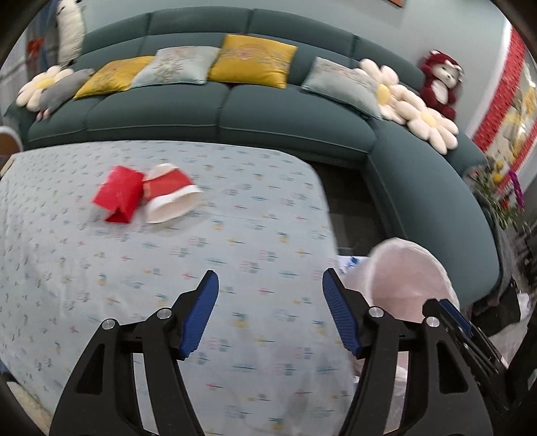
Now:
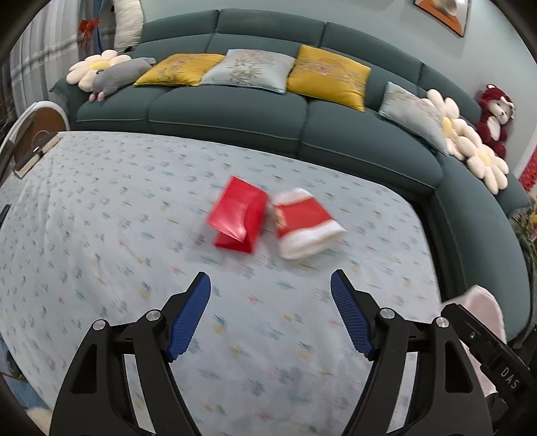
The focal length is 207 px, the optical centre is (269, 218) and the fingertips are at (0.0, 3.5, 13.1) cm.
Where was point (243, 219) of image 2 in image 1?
[118, 196]
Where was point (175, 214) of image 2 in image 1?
[84, 203]
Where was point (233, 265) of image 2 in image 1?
[115, 233]
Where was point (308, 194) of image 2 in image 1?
[173, 166]
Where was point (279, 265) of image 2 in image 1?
[147, 229]
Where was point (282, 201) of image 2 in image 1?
[151, 176]
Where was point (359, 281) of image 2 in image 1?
[220, 238]
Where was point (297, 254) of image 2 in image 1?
[162, 218]
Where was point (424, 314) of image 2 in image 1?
[306, 270]
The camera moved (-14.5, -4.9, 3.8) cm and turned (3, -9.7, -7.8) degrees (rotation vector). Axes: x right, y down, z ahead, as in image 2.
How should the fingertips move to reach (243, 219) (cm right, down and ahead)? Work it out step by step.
In image 1: (118, 196)
Lens distortion: too large to triangulate
Depth ≈ 24.6 cm
Right of the camera = (x - centre x) * depth / focal length = (243 - 269) * 24.6 / 207 = -3.1 cm
Down from the camera = (y - centre y) * depth / focal length = (219 - 218) * 24.6 / 207 = 0.1 cm
Offset = (right, down, depth) - fingertips = (-3.1, 0.1, 24.6) - (0.0, 3.5, 13.1) = (-3.1, -3.4, 11.5) cm
Between the fingers? no
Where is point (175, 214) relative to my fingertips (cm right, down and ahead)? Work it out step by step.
In image 1: (84, 203)
Lens distortion: too large to triangulate
Depth ≈ 28.0 cm
Right of the camera ≈ -13.8 cm
Down from the camera ≈ -0.5 cm
Offset = (right, down, depth) - fingertips = (-13.8, -0.5, 28.0) - (0.0, 3.5, 13.1) = (-13.8, -4.0, 14.9) cm
Between the fingers? no
